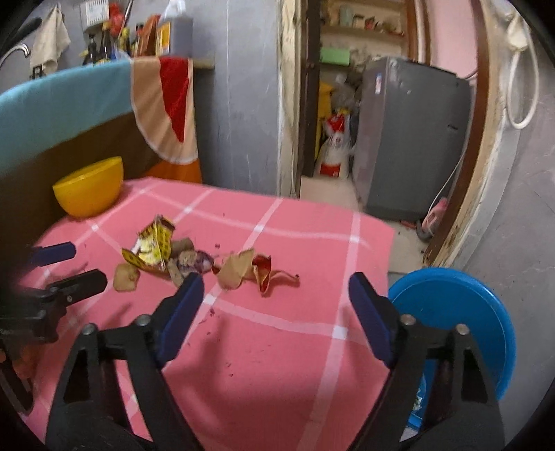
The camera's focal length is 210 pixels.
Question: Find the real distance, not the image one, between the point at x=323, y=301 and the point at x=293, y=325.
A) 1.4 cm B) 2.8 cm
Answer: B) 2.8 cm

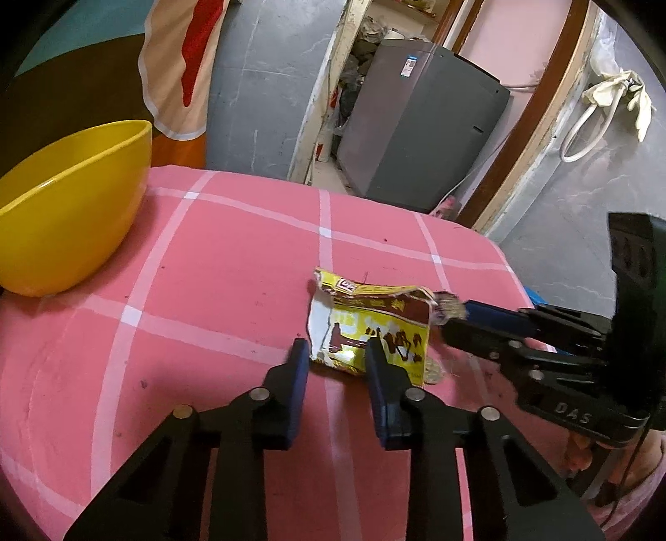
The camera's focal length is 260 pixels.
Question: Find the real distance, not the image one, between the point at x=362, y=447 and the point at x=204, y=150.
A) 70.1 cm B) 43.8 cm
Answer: B) 43.8 cm

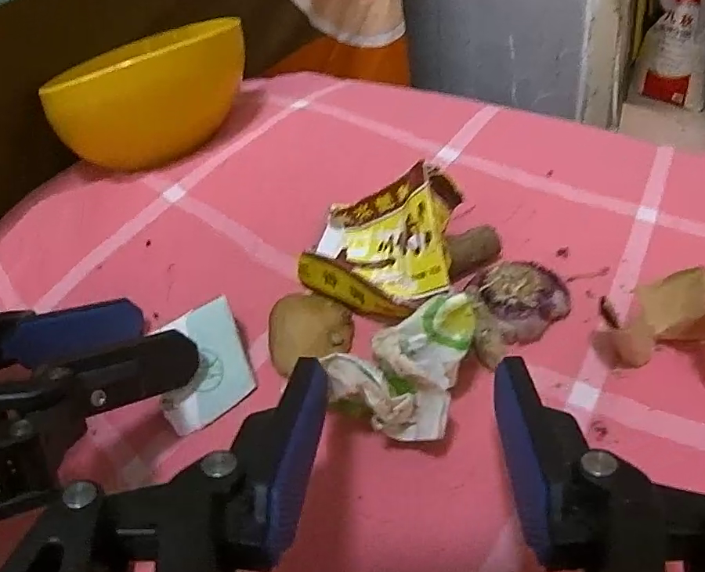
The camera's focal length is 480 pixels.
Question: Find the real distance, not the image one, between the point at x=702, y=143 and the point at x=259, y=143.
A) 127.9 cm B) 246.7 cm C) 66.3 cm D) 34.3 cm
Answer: A) 127.9 cm

